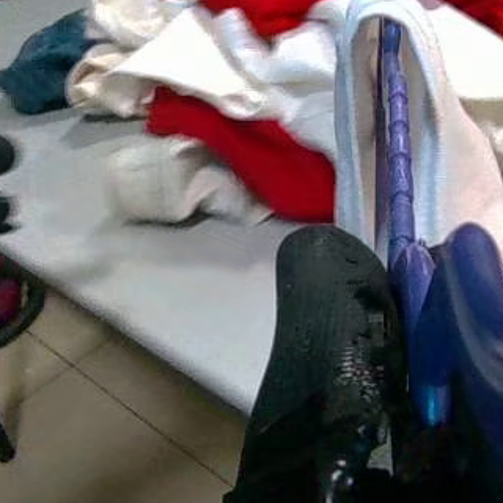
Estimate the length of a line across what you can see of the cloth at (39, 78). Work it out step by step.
Actual span ~ 9.1 cm
Opposite edges: (12, 106), (84, 34)
Apparent span = sqrt((84 - 12)**2 + (106 - 34)**2) = 102 px
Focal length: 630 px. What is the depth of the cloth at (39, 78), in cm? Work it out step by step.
Distance from the camera = focal length * actual span / apparent span = 630 * 9.1 / 102 = 56.2 cm
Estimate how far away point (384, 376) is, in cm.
7.1
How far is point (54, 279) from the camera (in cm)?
35.3
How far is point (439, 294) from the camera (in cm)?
7.5
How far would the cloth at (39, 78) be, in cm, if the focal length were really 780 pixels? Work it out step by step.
Distance from the camera = focal length * actual span / apparent span = 780 * 9.1 / 102 = 69.6 cm
